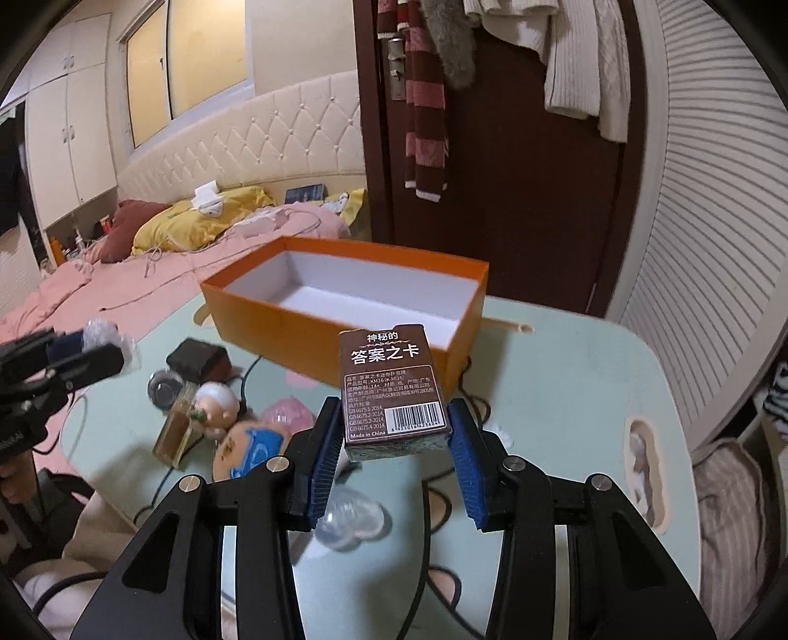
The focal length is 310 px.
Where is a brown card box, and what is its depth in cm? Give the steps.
Position in the image: (391, 388)
Opposite edges: (341, 397), (439, 386)
Apparent size = √((439 − 341)² + (397 − 386)²) = 99 px
Real size ≈ 3.6 cm
Depth = focal length × real size / apparent size = 310 × 3.6 / 99 = 11.3 cm
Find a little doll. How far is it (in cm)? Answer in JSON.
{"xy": [216, 401], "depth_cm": 17.8}
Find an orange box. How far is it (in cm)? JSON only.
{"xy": [344, 305], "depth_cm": 31.9}
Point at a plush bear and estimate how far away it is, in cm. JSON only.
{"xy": [251, 443], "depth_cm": 15.2}
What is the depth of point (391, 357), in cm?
12.1
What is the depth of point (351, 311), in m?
0.310
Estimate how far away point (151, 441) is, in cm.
17.8
